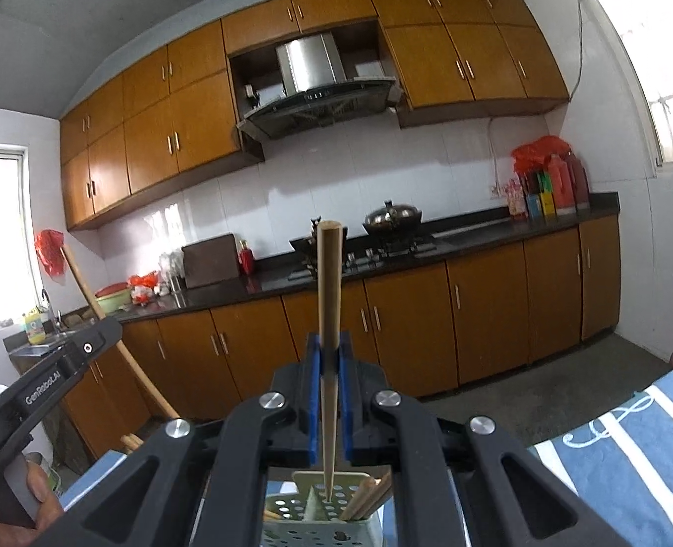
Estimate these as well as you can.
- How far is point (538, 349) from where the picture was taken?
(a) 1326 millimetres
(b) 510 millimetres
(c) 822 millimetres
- a
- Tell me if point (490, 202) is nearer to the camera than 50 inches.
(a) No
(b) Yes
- a
